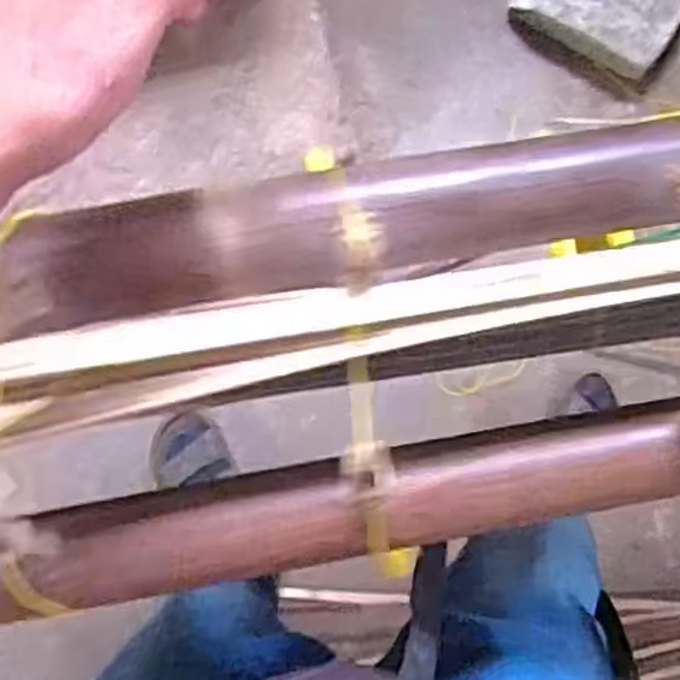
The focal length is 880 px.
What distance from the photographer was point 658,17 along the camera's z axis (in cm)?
115.4

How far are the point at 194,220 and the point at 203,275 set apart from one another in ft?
0.080

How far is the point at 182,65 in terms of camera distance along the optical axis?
1036 millimetres

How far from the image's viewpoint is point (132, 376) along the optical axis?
18.49 inches

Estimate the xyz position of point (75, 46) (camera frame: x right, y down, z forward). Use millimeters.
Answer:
(-75, -85, 266)

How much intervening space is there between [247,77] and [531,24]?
0.434 m

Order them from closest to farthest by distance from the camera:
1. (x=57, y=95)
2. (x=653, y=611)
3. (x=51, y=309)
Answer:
(x=57, y=95)
(x=51, y=309)
(x=653, y=611)

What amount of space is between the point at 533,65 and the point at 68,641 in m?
1.029

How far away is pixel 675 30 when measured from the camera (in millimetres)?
1152

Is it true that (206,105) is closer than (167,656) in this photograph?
No

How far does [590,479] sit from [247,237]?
197 millimetres

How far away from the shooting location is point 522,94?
3.975 ft

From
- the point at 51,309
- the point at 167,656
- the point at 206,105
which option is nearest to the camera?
the point at 51,309

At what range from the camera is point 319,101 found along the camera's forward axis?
102.9 cm

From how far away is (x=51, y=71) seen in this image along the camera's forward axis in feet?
0.870

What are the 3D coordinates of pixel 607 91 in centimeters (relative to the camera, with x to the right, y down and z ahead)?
(36.6, -34.1, 118.1)

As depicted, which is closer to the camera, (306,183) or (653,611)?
(306,183)

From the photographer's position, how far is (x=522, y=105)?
3.957ft

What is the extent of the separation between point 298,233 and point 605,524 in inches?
40.22

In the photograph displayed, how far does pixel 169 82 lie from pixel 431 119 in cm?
36.9

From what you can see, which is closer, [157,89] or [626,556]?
[157,89]

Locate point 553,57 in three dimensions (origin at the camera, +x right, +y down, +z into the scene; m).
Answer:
(0.296, -0.392, 1.203)

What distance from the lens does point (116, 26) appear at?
0.896 feet
